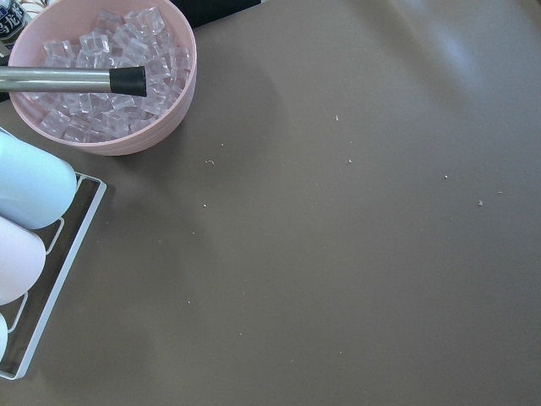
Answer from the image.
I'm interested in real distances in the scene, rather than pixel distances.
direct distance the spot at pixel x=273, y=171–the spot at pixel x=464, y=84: 0.272 metres
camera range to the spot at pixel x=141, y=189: 0.469 metres
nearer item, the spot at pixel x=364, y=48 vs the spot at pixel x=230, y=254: The spot at pixel x=230, y=254
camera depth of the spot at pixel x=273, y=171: 0.473 metres
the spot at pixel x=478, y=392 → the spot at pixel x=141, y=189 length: 0.428 metres
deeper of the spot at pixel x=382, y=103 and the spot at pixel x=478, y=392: The spot at pixel x=382, y=103
